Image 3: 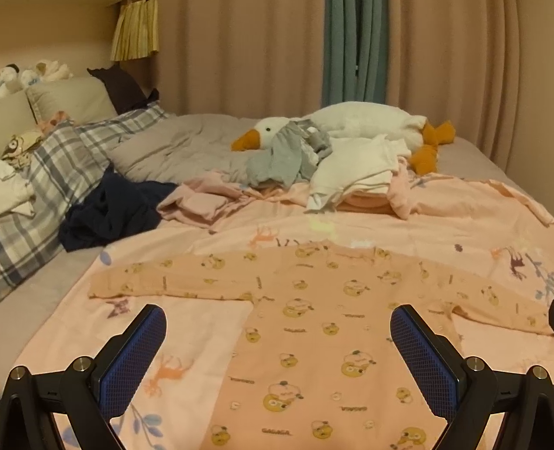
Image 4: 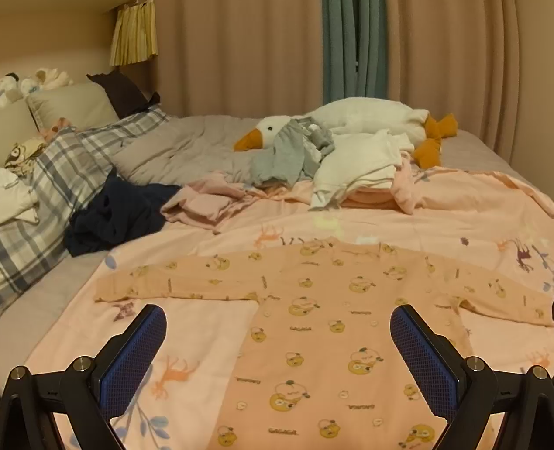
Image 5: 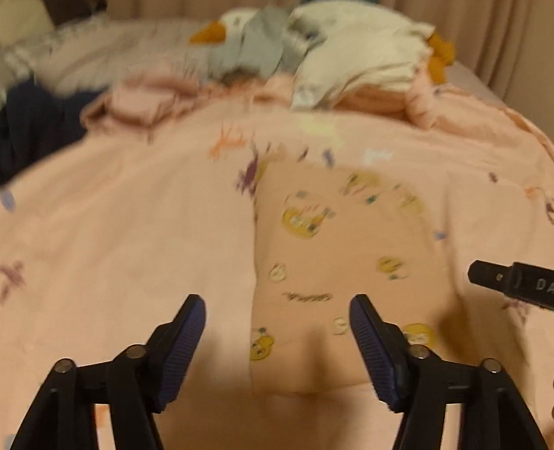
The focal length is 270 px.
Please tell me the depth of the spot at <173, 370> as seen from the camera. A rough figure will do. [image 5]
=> Roughly 7cm.
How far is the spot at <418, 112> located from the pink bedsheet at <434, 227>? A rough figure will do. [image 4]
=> 53cm or so.
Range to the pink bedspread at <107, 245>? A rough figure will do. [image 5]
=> Roughly 23cm.
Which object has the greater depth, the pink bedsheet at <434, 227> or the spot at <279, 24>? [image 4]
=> I think the spot at <279, 24>.
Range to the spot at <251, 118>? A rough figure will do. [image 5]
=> The depth is 39cm.
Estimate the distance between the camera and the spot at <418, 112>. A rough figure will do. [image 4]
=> It's about 86cm away.
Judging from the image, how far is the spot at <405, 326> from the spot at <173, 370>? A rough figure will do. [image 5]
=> Close to 17cm.
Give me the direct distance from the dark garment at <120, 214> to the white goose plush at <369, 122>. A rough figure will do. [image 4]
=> approx 83cm
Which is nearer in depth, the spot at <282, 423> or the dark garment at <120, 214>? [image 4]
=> The spot at <282, 423> is nearer the lens.
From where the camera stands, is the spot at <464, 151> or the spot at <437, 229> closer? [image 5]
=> The spot at <437, 229> is closest.
